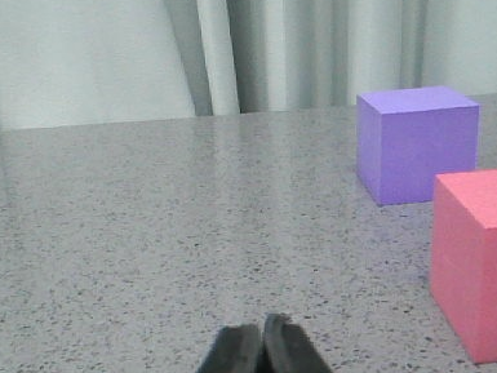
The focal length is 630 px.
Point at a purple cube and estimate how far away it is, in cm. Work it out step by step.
Position in the image: (417, 133)
Opposite edges: (358, 145), (475, 145)
Size in pixels = 475 − 358 = 117 px
Real size ≈ 7.6 cm
Distance from the camera = focal length × real size ÷ size in pixels = 630 × 7.6 ÷ 117 = 40.9 cm
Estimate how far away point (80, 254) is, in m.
0.36
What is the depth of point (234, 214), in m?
0.40
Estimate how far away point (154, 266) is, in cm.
34.4
